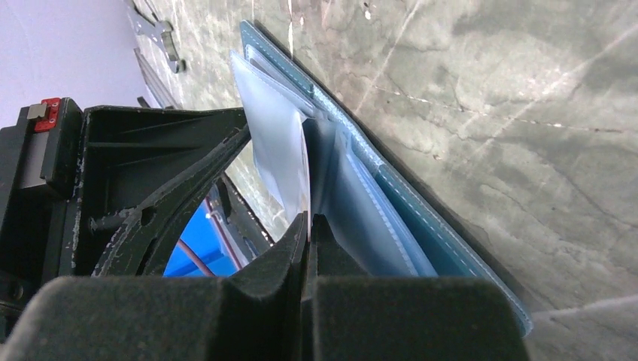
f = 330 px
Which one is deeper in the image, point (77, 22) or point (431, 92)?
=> point (77, 22)
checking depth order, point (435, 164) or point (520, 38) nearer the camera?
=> point (520, 38)
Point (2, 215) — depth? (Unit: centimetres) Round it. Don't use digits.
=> eleven centimetres
